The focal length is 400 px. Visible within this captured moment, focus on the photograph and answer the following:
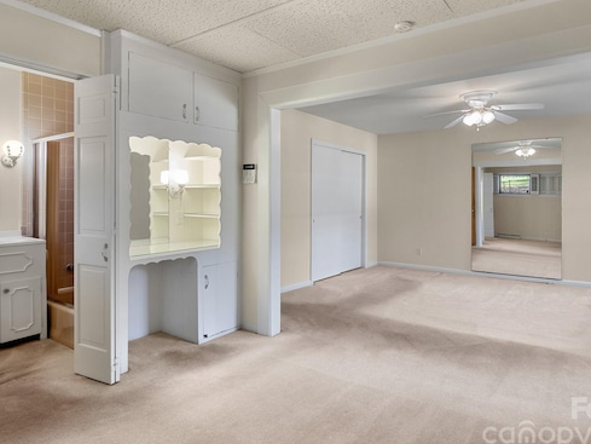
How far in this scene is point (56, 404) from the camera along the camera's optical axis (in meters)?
2.56

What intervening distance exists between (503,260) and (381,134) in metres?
3.23

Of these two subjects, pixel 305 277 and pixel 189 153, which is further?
pixel 305 277

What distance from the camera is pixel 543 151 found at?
262 inches

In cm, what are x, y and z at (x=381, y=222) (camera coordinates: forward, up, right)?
(761, 0, 167)

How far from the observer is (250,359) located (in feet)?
10.6

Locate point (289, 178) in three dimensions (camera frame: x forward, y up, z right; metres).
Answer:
(5.50, 0.61, -0.08)

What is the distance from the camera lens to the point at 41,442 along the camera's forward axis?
217cm

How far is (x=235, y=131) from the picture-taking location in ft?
12.5

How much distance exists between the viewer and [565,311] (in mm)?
4475

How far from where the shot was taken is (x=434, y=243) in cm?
698

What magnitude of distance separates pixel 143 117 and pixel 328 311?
2.83 meters

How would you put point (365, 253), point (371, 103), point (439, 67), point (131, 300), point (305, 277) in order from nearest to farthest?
point (439, 67) < point (131, 300) < point (371, 103) < point (305, 277) < point (365, 253)

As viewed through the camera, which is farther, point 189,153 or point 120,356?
point 189,153

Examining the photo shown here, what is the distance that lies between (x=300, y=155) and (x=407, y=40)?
2931 millimetres

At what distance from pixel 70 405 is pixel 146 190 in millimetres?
1743

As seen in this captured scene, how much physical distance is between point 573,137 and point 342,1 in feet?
16.6

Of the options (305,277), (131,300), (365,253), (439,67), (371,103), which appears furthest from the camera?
(365,253)

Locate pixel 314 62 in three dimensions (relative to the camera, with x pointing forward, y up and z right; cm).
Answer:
(337, 138, 17)

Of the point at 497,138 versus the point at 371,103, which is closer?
the point at 371,103

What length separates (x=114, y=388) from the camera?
276 cm

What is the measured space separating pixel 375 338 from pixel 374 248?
3.96 metres

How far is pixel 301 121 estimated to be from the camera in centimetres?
565
